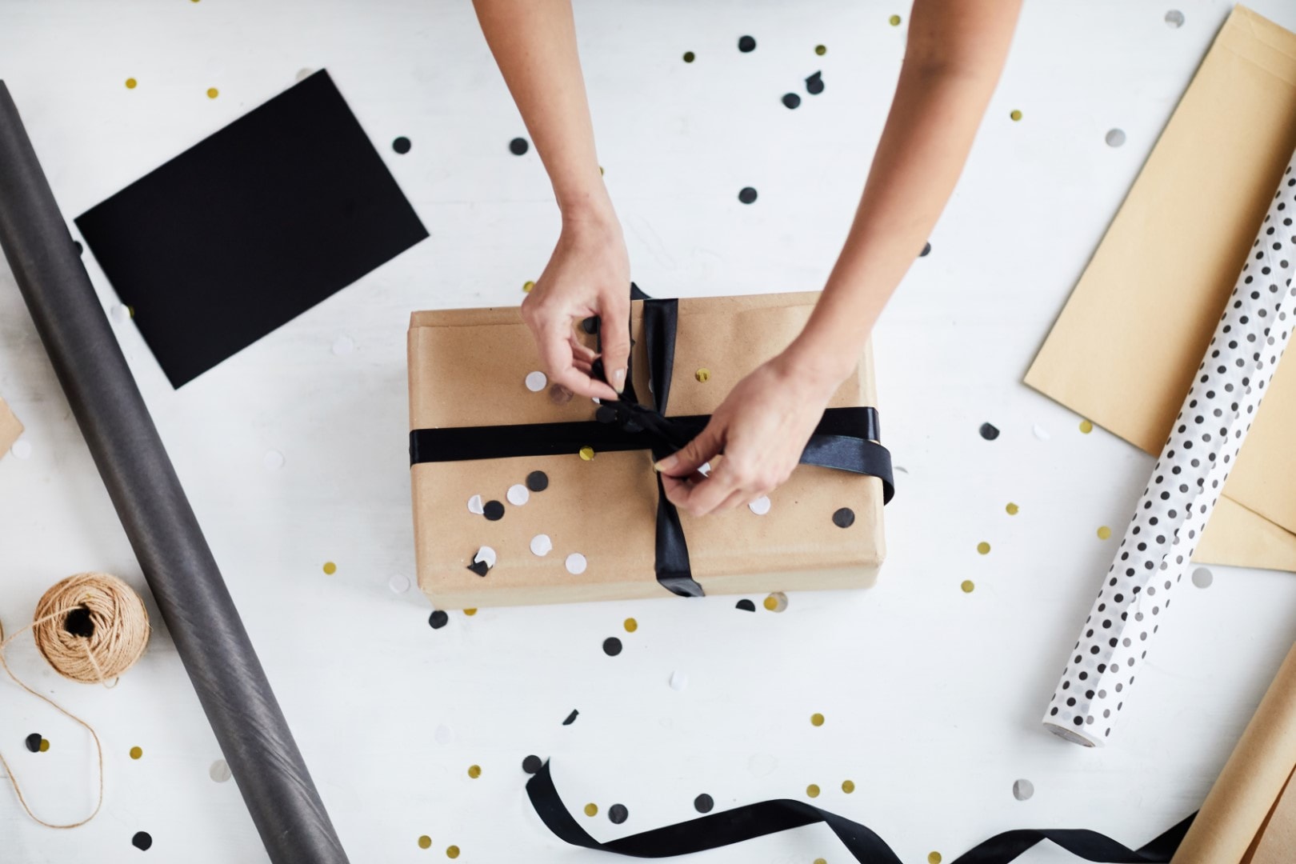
The ball of twine lies at roughly 93.3 cm from the camera.
The breadth of the ball of twine is about 7.9 cm.
The object referred to as the black paper card is roughly 22.0 cm long.
Weighing the black paper card against the wrapped gift box for camera distance, the nearer is the wrapped gift box.
